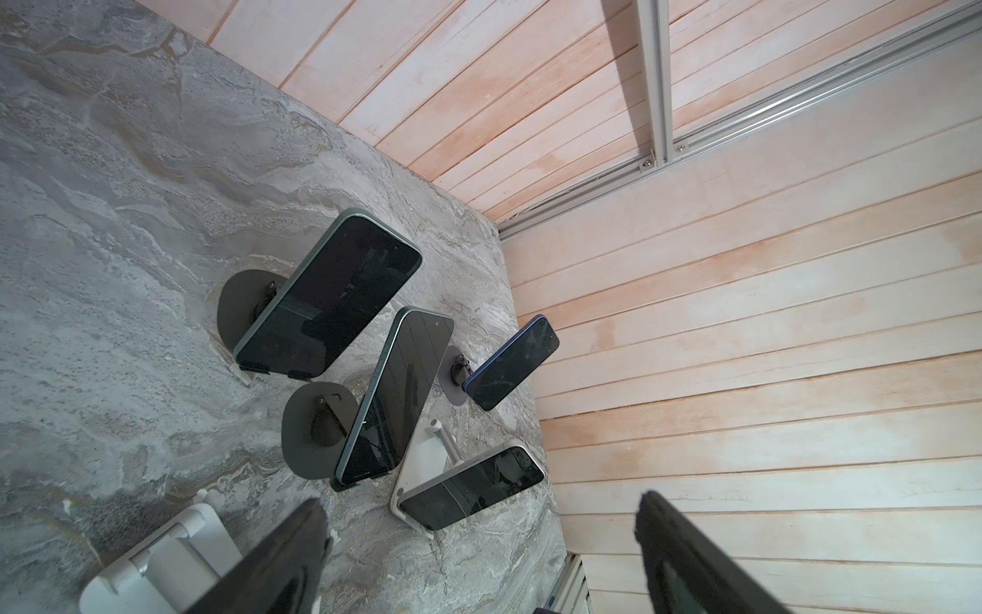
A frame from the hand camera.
> What is the longest measurement of the large dark phone at pixel (533, 344) in cm?
14.5
> Which object lies further away from the lens, the white stand at pixel (431, 444) or the dark round stand at pixel (322, 406)?
white stand
